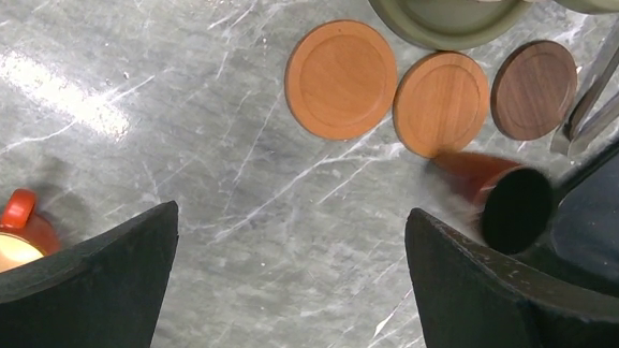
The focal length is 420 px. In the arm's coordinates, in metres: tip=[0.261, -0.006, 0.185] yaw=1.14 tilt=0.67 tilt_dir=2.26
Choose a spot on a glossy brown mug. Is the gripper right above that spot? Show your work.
Glossy brown mug: pixel (510, 193)
Going straight down, the gripper lands at: (224, 122)
Offset right in the image ≈ 0.190 m
Offset up in the image ≈ -0.046 m
Image right, in the arm's axes = (cos(yaw), sin(yaw)) = (cos(1.14), sin(1.14)) = (0.418, 0.909)
Image up, in the arm's axes = (-sin(yaw), cos(yaw)) = (-0.909, 0.418)
Move = offset right × image right + offset up × image up = 0.190 × (0.418, 0.909) + (-0.046) × (-0.909, 0.418) = (0.121, 0.153) m
New position = tip + move = (0.261, -0.006) + (0.121, 0.153) = (0.382, 0.147) m
Length of the move = √(0.121² + 0.153²) = 0.195 m
Lined up (within 0.02 m)? 0.195 ≥ 0.02, so no
